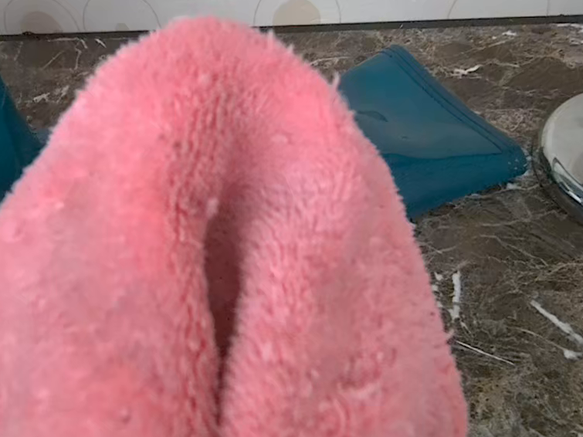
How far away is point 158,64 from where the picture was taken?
0.279 ft

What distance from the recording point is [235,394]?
0.07 m

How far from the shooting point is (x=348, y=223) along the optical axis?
0.283 ft

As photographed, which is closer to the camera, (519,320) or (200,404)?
(200,404)

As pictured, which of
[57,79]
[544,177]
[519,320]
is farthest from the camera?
[57,79]

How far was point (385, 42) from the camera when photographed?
0.59 meters

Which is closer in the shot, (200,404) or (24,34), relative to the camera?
(200,404)

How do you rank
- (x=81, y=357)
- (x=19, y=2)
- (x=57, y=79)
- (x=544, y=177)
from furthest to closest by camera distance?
1. (x=19, y=2)
2. (x=57, y=79)
3. (x=544, y=177)
4. (x=81, y=357)

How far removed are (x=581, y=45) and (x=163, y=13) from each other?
462 millimetres

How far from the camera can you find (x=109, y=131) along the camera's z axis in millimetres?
81

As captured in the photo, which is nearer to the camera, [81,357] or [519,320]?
[81,357]

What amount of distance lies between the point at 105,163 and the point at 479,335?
0.39 metres

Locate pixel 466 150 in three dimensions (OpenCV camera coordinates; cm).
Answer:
(14.4, -5.5, 47.4)

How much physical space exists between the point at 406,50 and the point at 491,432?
0.33 metres

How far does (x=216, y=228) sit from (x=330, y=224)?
0.72 inches

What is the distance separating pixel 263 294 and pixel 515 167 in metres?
0.44

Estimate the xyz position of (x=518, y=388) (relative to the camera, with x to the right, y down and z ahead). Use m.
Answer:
(0.157, 0.113, 0.403)

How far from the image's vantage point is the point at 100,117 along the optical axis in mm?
82

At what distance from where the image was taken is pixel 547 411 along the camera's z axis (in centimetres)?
39.5

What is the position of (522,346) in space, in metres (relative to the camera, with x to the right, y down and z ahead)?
(0.166, 0.088, 0.419)

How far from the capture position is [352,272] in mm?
86

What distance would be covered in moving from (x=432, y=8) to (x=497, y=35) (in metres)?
0.08

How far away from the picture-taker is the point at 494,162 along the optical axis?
47.2 cm
